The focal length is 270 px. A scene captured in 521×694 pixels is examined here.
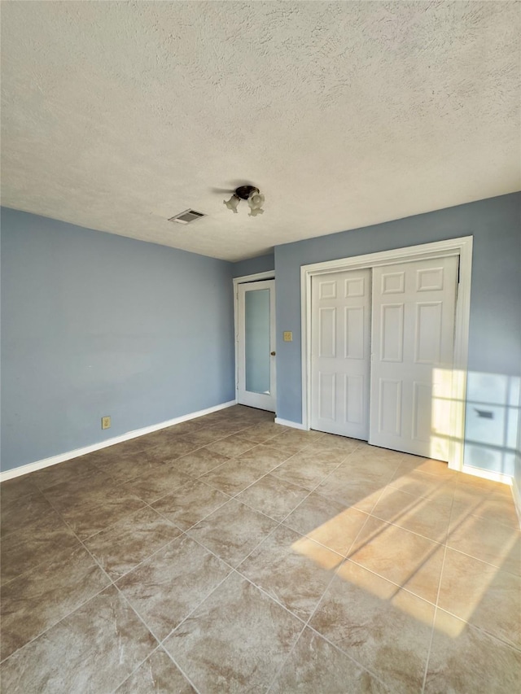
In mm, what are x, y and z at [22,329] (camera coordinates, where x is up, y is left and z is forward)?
(167, 2320, 2676)

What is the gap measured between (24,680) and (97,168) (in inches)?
107

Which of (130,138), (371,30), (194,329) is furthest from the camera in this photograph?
(194,329)

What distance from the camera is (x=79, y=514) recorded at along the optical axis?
2086 mm

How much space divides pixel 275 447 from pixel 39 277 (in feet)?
10.1

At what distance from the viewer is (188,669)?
112cm

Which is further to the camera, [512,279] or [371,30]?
[512,279]

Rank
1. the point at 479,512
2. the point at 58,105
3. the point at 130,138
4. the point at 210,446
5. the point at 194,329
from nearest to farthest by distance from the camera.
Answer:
the point at 58,105 → the point at 130,138 → the point at 479,512 → the point at 210,446 → the point at 194,329

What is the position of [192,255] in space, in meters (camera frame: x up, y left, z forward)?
(1.38, 1.03, 4.17)

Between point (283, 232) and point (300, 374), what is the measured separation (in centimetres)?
180

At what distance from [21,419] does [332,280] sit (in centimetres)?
365

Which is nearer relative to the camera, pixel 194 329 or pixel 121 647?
pixel 121 647

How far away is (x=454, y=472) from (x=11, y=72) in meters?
4.02

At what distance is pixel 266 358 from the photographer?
461 centimetres

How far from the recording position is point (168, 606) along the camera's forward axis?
1374mm

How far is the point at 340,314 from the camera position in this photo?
3396 mm

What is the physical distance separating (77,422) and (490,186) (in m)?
4.51

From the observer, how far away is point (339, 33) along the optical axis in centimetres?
106

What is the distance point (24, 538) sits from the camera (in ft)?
6.08

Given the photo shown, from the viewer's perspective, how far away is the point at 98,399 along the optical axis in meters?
3.23

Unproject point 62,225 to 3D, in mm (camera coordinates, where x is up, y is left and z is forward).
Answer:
(1275, 2083, 2887)

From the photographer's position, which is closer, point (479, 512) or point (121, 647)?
point (121, 647)

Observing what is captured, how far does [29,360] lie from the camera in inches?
107
